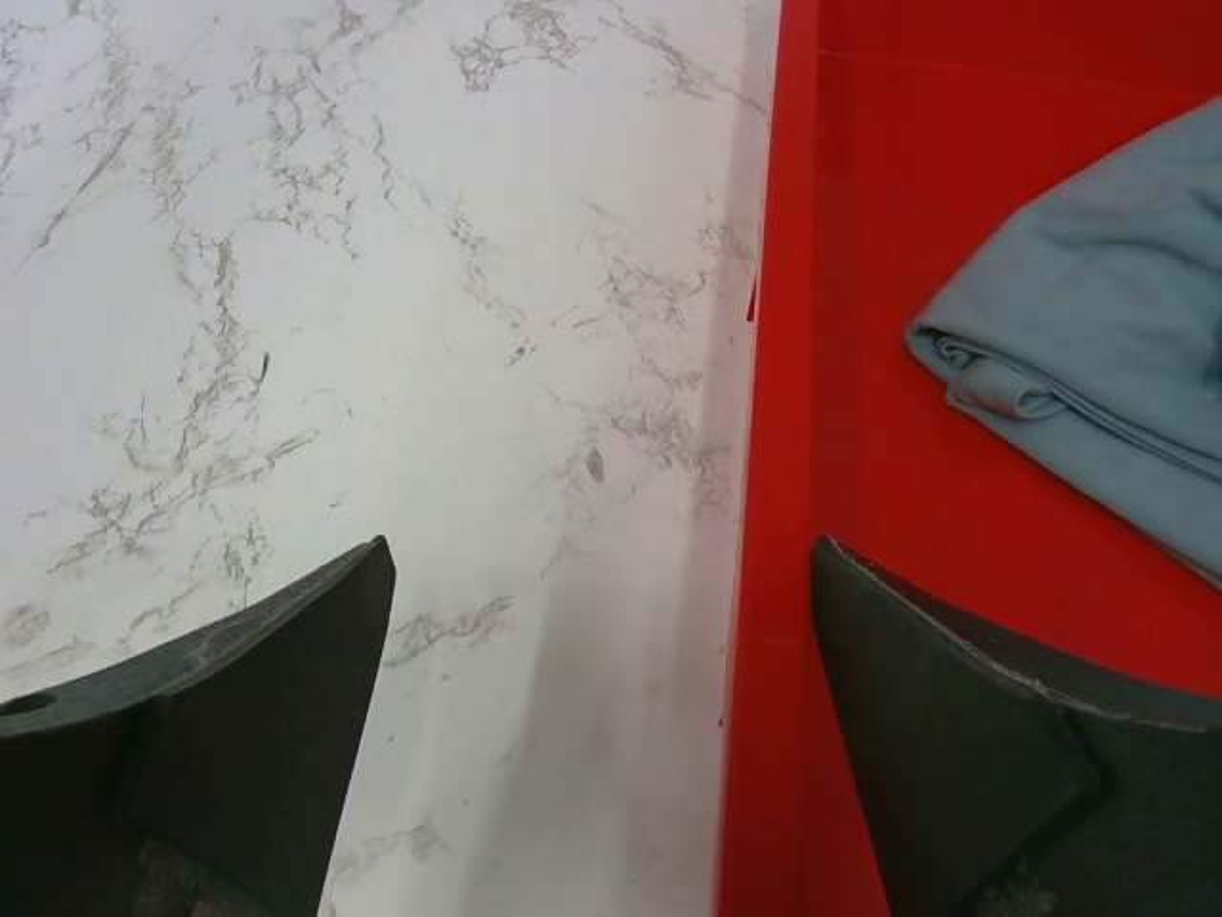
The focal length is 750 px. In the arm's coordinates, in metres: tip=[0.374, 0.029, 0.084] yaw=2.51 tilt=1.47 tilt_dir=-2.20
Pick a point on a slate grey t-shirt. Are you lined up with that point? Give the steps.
Slate grey t-shirt: at (1108, 325)
Spot straight below the gripper: (591, 684)
Gap right in the image ≈ 0.174 m
Gap up in the image ≈ 0.113 m
Image right, in the arm's axes = (cos(yaw), sin(yaw)) = (cos(2.51), sin(2.51)) = (-0.807, 0.590)
Image up, in the arm's axes = (-sin(yaw), cos(yaw)) = (-0.590, -0.807)
Move = gap right * image right + gap up * image up = 0.174 * (-0.807, 0.590) + 0.113 * (-0.590, -0.807) = (-0.207, 0.011) m
New position = tip + move = (0.374, 0.029) + (-0.207, 0.011) = (0.167, 0.040) m
Distance to move = sqrt((-0.207)^2 + 0.011^2) = 0.207 m
Lined up (within 0.02 m)? 0.207 >= 0.02, so no
